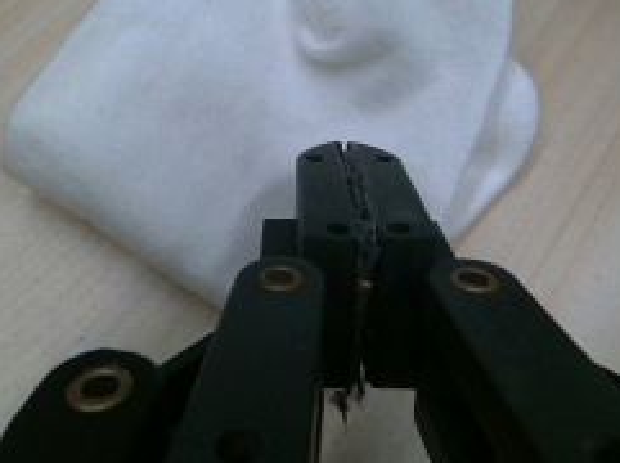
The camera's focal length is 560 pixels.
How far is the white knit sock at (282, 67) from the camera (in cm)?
9.4
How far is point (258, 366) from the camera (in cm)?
5.5
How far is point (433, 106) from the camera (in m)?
0.099
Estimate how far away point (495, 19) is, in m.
0.098
